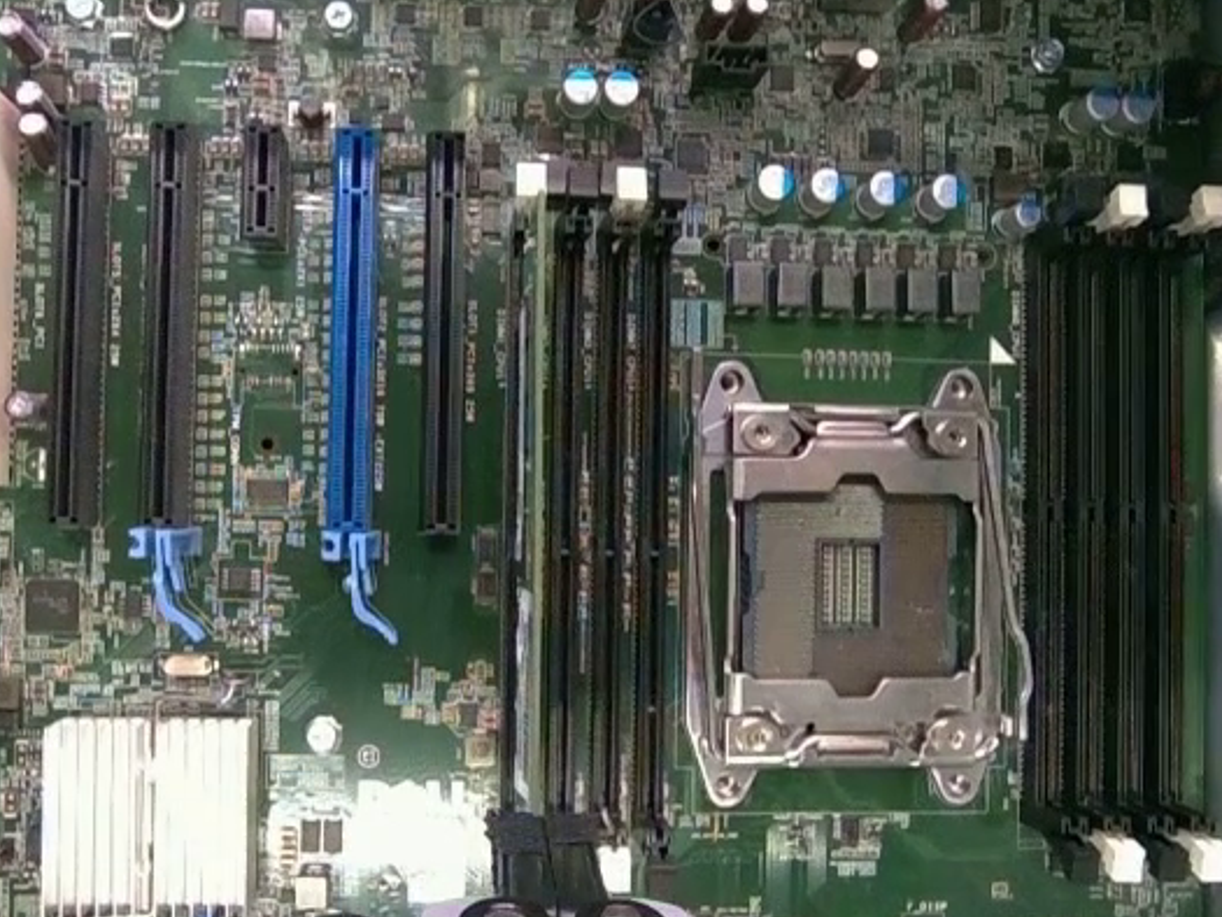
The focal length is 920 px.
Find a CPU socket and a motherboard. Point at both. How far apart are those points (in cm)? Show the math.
CPU socket: at (850, 555), depth ~ 21.3 cm
Motherboard: at (555, 385), depth ~ 21.2 cm
Difference across the image ~ 7.9 cm
Depth difference = 21.3 - 21.2 = 0.1 cm
Distance = sqrt(difference across the image**2 + depth difference**2) = sqrt(7.9**2 + 0.1**2) = 7.9 cm
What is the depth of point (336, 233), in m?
0.204
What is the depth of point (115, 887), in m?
0.197
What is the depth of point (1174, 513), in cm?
21.7
